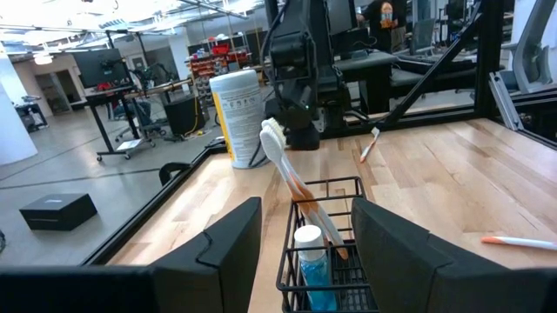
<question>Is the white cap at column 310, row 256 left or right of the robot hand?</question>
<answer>right</answer>
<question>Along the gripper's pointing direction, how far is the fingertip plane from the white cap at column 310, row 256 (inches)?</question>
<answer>~4 in</answer>
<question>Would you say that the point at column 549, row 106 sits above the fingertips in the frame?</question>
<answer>yes</answer>
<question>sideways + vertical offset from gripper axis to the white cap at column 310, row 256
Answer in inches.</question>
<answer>right 1 in / down 4 in</answer>
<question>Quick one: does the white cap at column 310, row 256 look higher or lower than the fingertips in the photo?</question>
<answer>lower</answer>
